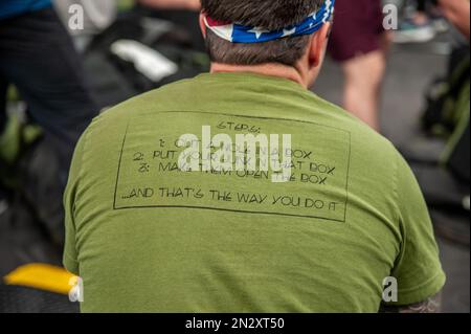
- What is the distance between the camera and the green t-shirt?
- 4.6 feet
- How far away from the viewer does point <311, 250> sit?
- 4.6 feet
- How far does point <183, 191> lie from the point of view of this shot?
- 4.6 feet
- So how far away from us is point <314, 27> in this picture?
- 5.0 feet
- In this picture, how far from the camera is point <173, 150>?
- 4.7 feet
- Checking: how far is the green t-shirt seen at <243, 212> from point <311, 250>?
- 0.4 feet
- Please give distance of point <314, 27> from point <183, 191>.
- 1.1 feet
